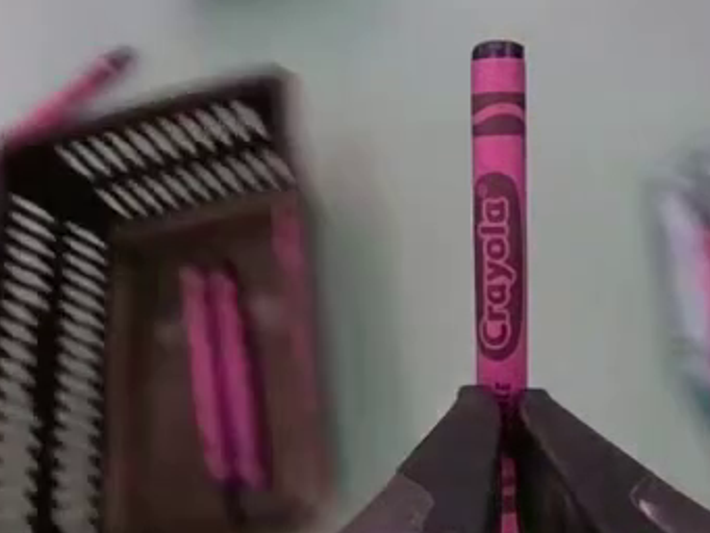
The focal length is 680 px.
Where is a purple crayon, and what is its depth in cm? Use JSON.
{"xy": [494, 238], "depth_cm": 9.7}
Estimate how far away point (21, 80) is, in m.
0.323
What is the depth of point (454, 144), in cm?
27.3
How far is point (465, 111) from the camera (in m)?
0.277
